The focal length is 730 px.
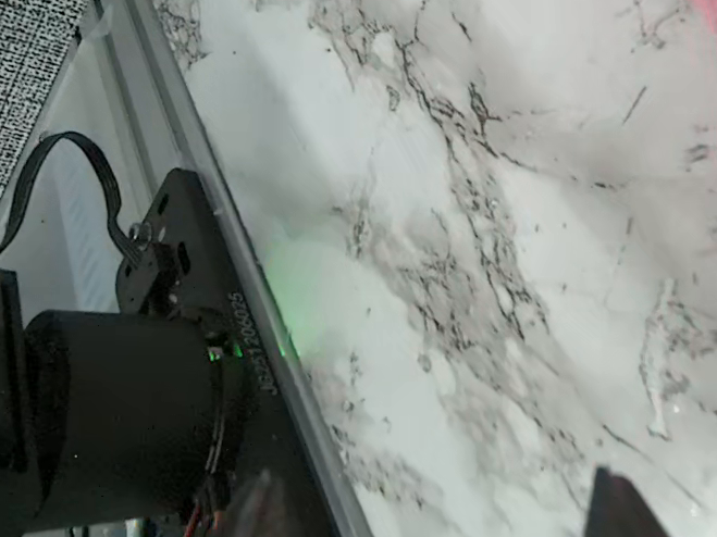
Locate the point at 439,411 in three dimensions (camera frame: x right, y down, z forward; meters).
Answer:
(0.024, 0.036, 0.216)

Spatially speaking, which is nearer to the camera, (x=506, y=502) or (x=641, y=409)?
(x=641, y=409)

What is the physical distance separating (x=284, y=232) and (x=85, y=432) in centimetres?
9.0

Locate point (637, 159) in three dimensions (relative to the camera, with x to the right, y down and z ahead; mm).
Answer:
(69, -25, 171)

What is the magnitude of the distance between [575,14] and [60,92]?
440mm

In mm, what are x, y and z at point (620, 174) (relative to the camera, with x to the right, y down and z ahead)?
(65, -22, 174)

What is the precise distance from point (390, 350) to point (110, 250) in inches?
8.95

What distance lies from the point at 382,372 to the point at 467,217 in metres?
0.054

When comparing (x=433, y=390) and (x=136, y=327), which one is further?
(x=136, y=327)

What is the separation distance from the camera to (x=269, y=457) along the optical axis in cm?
26.4

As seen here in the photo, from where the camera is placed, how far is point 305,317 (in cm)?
27.1

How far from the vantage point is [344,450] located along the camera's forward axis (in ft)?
0.813

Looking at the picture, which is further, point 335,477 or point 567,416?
point 335,477

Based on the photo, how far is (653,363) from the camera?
0.165 m

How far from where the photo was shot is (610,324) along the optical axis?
174 mm

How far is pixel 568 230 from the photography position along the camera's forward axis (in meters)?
0.186

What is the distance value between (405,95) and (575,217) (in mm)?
81

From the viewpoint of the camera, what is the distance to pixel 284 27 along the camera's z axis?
308 mm

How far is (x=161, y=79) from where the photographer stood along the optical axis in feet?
1.305

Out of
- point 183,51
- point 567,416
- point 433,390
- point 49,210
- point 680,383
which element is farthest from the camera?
point 49,210

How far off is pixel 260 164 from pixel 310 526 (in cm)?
13.3

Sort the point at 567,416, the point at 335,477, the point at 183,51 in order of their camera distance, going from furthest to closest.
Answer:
the point at 183,51 → the point at 335,477 → the point at 567,416

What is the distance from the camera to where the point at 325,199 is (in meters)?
0.270
